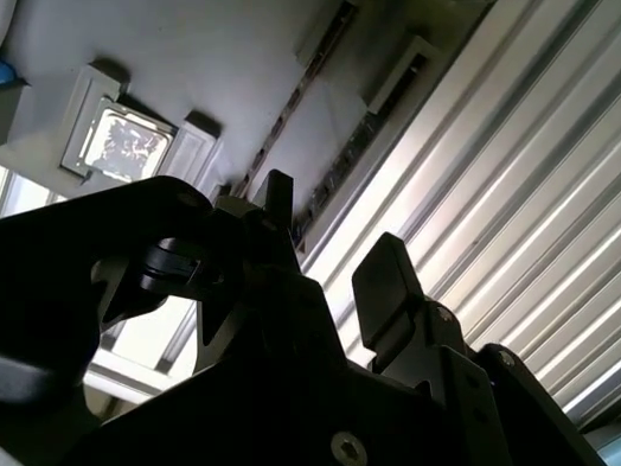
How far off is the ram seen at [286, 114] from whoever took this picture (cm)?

Looks like 22.1 centimeters.

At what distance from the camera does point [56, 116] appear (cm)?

I'd say 22.3 centimeters.

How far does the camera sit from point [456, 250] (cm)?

26.6 centimeters, roughly.

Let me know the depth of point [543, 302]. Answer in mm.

284 millimeters from the camera.

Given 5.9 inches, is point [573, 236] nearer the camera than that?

No

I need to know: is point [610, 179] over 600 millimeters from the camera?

No

